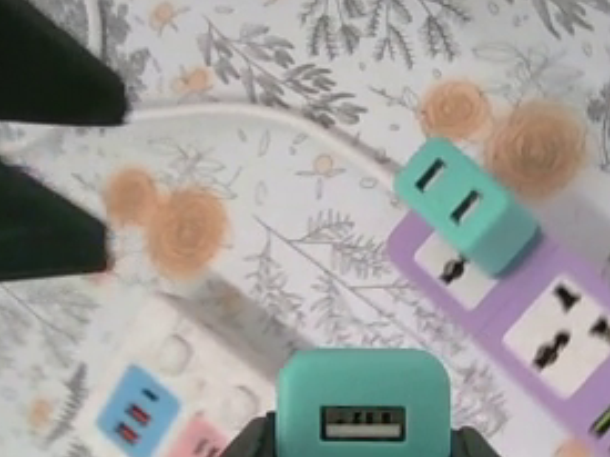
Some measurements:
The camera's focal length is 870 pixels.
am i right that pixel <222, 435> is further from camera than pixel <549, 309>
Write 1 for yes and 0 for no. 1
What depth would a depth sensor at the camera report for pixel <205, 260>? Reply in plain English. The camera is separated from pixel <205, 260> by 0.427 metres.
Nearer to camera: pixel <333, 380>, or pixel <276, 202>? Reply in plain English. Comparing how far pixel <333, 380> and pixel <276, 202> are from the camera, the nearer is pixel <333, 380>.
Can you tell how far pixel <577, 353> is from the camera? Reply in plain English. Pixel <577, 353> lies at roughly 0.305 metres from the camera.
